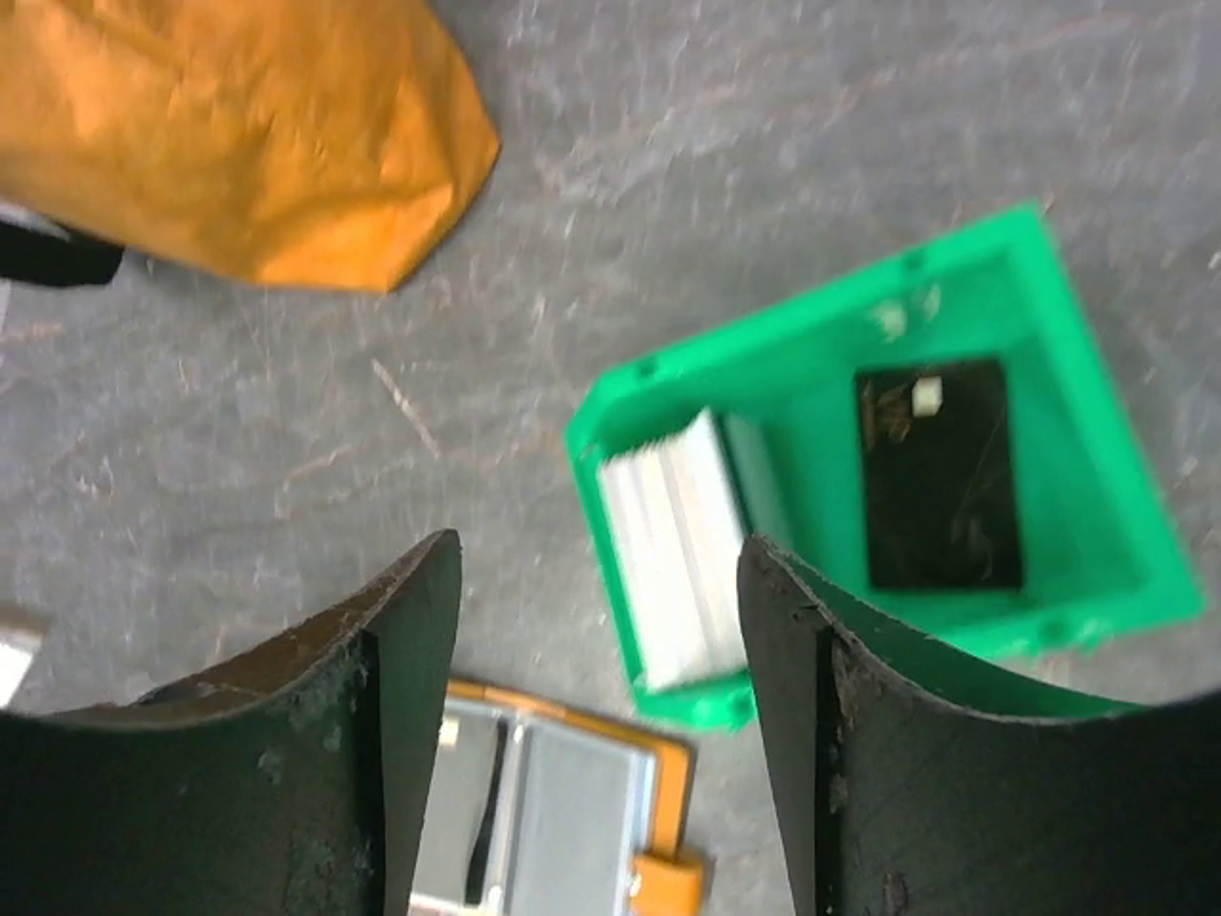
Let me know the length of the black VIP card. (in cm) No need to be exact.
Around 9 centimetres.

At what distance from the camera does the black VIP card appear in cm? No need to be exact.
Around 29 centimetres.

